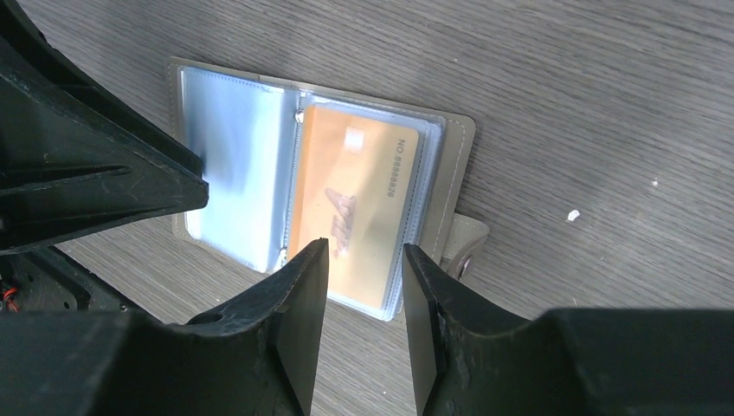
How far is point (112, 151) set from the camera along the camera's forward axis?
0.146m

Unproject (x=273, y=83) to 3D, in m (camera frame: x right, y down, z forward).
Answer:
(-0.045, -0.059, 0.174)

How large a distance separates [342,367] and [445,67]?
167 mm

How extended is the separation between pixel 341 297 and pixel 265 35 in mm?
131

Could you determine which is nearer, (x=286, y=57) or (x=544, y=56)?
(x=544, y=56)

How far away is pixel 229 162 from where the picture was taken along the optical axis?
0.191 metres

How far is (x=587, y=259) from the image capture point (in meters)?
0.151

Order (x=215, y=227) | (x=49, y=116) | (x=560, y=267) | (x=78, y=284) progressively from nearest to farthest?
1. (x=49, y=116)
2. (x=560, y=267)
3. (x=215, y=227)
4. (x=78, y=284)

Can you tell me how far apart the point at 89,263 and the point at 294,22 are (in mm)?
236

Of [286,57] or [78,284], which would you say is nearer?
[286,57]

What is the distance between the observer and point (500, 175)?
155 mm

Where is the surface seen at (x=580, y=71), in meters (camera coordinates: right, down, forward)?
(0.077, -0.050, 0.136)

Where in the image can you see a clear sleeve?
[424, 147]

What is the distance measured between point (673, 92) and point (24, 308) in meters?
0.438

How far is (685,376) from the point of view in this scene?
0.101ft

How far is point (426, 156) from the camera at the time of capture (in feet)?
0.510

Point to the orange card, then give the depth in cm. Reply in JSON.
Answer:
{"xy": [359, 204], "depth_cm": 16.9}

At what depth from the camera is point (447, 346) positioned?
0.063 metres

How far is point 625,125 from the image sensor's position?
13.5cm
